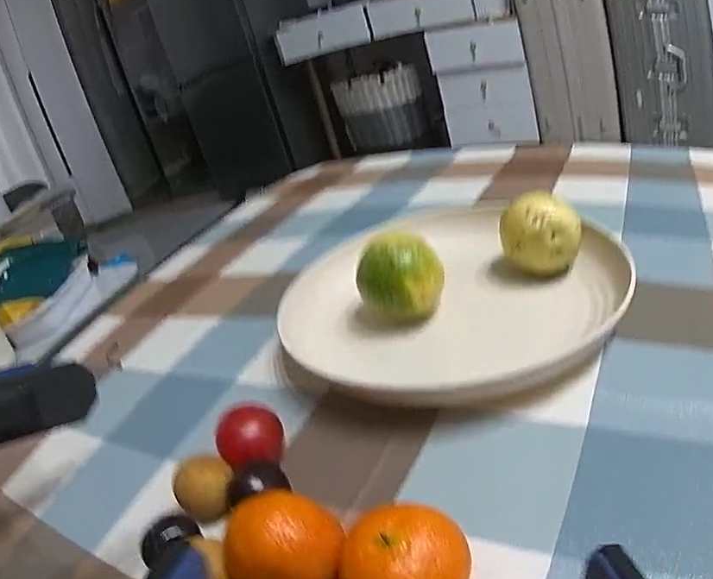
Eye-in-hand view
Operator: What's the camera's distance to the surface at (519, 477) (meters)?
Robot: about 0.187m
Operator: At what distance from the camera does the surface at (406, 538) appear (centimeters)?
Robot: about 14.2cm
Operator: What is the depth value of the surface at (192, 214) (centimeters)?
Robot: about 270.1cm
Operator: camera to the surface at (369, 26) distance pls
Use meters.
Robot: about 1.864m
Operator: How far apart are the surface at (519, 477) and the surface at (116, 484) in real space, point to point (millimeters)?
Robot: about 206mm
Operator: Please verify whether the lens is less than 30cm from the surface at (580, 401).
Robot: yes
